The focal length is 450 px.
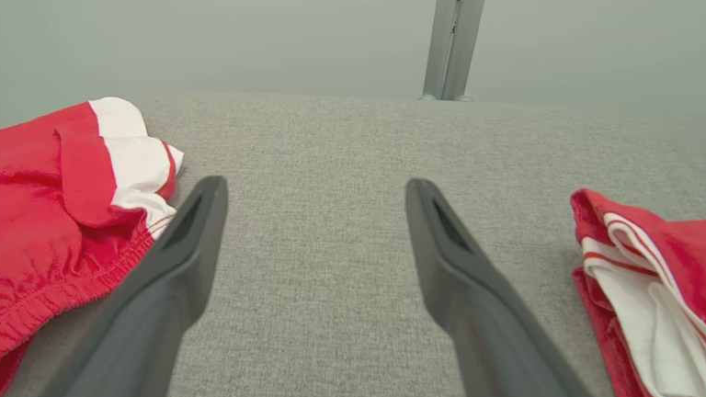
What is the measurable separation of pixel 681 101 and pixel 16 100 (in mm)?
1194

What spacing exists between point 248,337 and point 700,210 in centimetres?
30.6

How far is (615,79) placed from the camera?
797 mm

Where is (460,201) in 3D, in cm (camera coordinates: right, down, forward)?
(7.1, 0.1, 31.1)

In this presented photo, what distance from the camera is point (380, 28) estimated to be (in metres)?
0.728

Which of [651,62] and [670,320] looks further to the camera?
[651,62]

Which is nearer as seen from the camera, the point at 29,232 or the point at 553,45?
the point at 29,232

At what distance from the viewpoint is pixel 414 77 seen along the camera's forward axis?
781mm

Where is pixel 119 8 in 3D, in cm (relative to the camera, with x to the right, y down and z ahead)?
(-37.9, -31.0, 67.3)

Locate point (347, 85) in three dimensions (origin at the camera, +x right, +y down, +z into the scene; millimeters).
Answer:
(-10, -199, 777)

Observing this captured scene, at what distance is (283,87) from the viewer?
2.534ft

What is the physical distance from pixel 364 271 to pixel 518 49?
0.640 m

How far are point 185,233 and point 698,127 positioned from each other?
1.691ft

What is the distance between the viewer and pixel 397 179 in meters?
0.327

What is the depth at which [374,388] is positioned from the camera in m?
0.206

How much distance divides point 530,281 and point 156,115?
347 mm

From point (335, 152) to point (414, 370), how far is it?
189 mm

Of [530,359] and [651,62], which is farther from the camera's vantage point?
[651,62]

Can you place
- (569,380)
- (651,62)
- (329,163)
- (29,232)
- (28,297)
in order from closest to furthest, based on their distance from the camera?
(569,380)
(28,297)
(29,232)
(329,163)
(651,62)

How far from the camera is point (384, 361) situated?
21.6 cm

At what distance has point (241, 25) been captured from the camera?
0.707 m

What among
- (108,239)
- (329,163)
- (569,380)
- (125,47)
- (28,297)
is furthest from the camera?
(125,47)

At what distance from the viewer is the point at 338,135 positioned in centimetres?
38.3
